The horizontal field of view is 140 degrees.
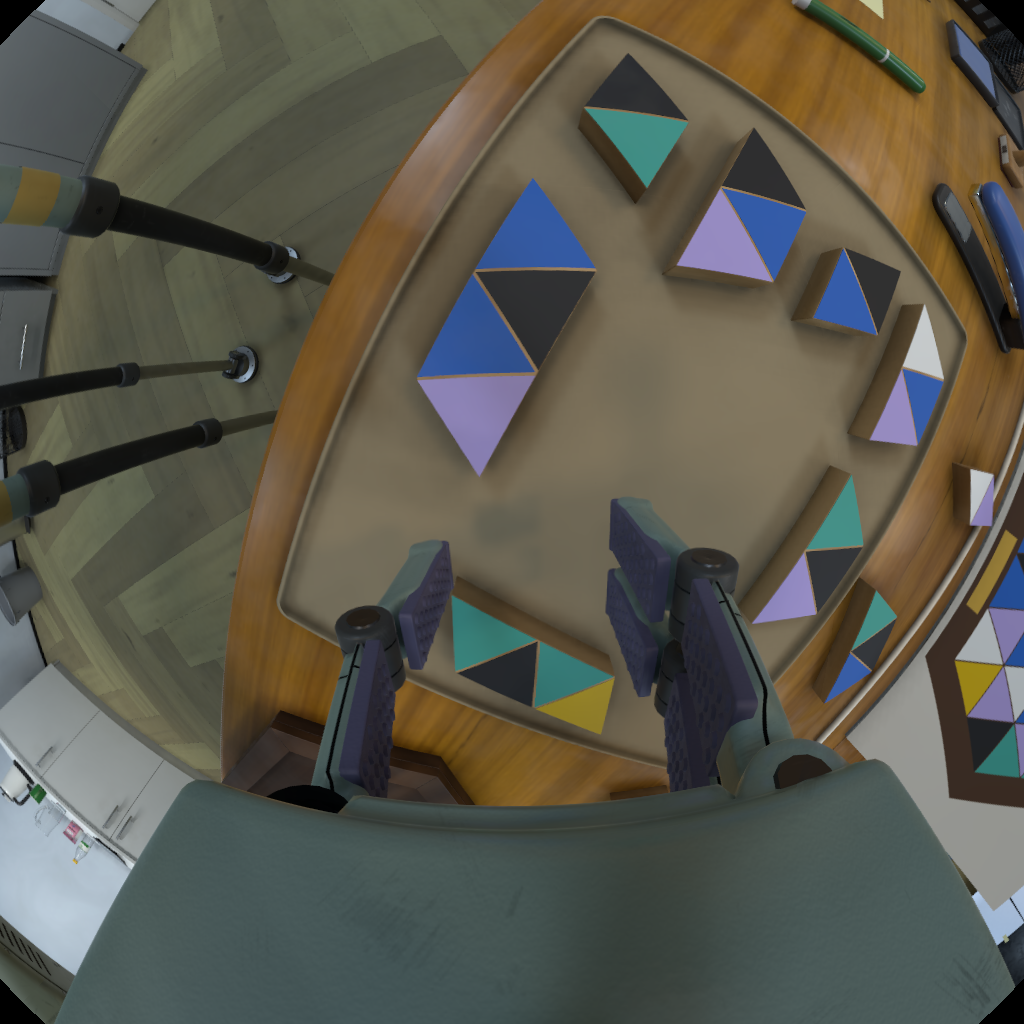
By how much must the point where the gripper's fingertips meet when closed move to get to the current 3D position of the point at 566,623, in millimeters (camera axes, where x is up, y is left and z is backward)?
(-38, -24, -92)

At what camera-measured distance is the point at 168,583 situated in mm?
1110

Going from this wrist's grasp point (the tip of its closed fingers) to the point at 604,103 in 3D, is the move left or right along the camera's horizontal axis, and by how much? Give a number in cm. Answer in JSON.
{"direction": "right", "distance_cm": 3.4}

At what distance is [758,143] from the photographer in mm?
116

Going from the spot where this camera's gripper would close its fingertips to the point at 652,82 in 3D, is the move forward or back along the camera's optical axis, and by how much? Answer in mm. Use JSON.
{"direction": "back", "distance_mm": 19}

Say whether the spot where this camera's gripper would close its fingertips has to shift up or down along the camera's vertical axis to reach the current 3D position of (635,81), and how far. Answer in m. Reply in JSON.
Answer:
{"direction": "up", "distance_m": 0.216}

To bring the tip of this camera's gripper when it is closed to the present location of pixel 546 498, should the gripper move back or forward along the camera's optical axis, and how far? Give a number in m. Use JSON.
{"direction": "forward", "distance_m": 0.069}

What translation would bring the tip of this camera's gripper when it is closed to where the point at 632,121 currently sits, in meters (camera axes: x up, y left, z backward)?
(0.191, -0.046, 0.010)

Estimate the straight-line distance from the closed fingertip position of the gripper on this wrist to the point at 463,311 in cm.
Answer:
10.7

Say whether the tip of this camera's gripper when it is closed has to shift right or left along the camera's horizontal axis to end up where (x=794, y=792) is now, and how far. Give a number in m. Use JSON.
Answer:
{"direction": "right", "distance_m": 0.023}

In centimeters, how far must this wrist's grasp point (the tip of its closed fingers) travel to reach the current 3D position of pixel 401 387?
11.1

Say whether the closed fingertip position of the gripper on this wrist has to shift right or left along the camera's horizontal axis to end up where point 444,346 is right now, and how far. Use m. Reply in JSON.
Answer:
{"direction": "left", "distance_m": 0.033}

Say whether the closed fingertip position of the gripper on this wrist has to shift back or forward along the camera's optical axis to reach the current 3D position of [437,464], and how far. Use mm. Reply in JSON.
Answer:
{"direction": "forward", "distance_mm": 64}

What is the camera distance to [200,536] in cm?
104.4

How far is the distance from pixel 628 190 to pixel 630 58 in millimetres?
76

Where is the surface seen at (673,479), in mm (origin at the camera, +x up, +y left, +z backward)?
(16, -78, -192)

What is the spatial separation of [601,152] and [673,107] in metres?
0.043

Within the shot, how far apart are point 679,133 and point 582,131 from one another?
0.148ft

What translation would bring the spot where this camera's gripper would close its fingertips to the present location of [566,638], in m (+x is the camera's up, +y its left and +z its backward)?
(-0.045, -0.024, -0.089)

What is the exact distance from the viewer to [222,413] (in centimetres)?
92.1
